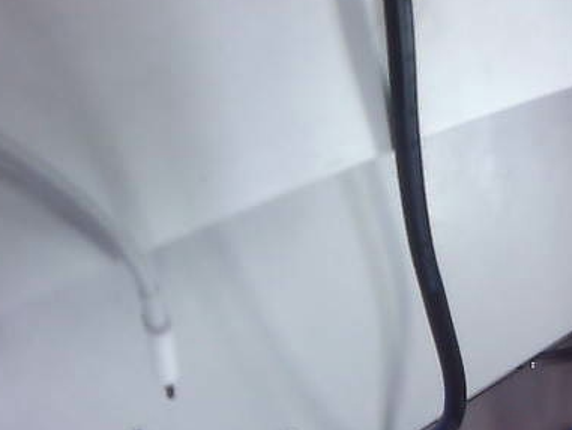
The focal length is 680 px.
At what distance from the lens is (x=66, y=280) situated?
14.1 cm

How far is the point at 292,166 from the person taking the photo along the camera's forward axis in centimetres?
16.0

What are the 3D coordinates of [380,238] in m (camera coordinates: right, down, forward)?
(0.035, 0.008, 0.251)

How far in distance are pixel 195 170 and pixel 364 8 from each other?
0.055 metres

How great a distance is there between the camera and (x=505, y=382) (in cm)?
33.2

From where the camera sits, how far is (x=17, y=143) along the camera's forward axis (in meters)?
0.129

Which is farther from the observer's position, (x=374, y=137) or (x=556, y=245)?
(x=556, y=245)

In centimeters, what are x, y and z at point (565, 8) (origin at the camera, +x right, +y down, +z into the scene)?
(7.8, -5.8, 18.8)

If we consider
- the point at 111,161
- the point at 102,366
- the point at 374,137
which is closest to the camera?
the point at 111,161

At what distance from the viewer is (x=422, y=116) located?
175 mm

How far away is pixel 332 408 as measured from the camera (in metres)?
0.261

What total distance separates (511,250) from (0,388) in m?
0.199

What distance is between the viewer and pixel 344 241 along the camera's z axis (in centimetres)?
24.3

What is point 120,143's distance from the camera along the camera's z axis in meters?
0.139

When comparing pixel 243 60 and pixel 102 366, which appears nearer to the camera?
pixel 243 60

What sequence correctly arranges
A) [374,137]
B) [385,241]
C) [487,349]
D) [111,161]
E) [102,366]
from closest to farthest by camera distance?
[111,161] → [374,137] → [102,366] → [385,241] → [487,349]

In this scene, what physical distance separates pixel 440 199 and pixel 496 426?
137mm

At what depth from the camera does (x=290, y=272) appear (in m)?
0.236

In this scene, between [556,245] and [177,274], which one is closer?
[177,274]

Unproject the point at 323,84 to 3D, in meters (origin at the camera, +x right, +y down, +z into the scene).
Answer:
(0.009, -0.030, 0.158)

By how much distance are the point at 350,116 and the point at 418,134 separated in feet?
0.058

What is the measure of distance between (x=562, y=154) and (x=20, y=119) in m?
0.231
